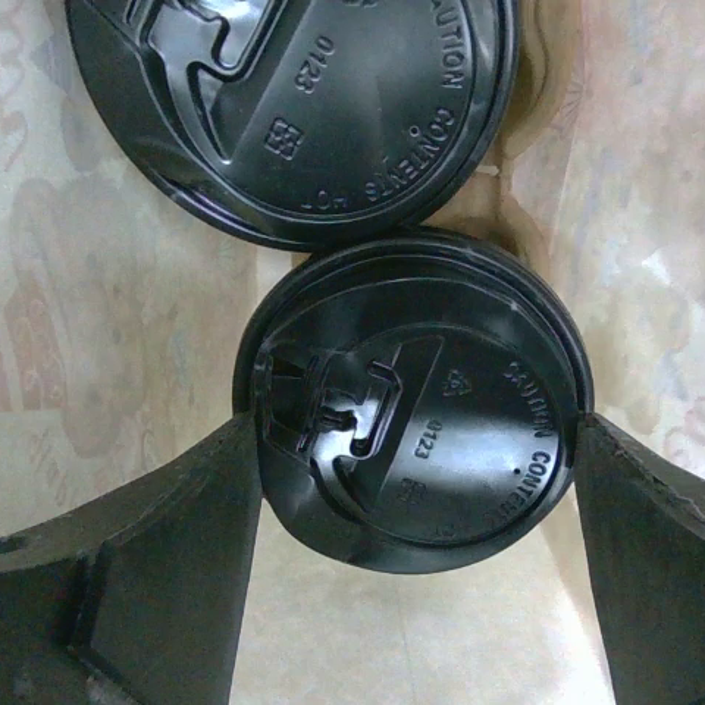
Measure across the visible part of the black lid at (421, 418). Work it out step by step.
True size ≈ 7.8 cm
Edges: (364, 244), (470, 563)
Size in the image = √((470 - 364)² + (563 - 244)²) = 336 px
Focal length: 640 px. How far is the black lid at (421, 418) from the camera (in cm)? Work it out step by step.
Depth = focal length · true size / size in the image = 640 · 7.8 / 336 = 14.9 cm
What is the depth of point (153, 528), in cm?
8.5
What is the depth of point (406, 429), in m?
0.144
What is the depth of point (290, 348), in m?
0.138
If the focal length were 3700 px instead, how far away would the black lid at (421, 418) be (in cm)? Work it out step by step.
Depth = focal length · true size / size in the image = 3700 · 7.8 / 336 = 85.9 cm
